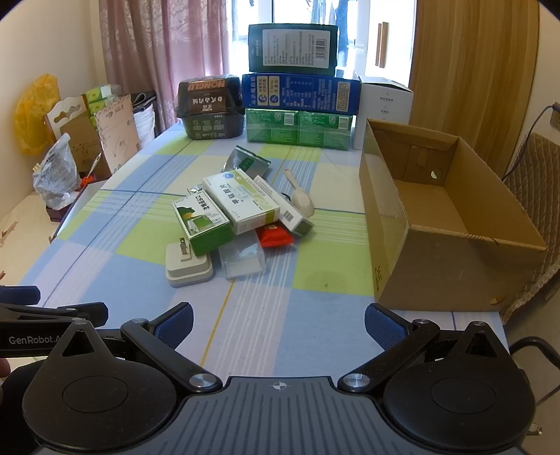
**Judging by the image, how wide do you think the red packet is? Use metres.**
around 0.040 m

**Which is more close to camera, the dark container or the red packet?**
the red packet

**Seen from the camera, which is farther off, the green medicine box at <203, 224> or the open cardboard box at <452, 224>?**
the open cardboard box

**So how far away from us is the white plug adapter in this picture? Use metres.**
around 0.300 m

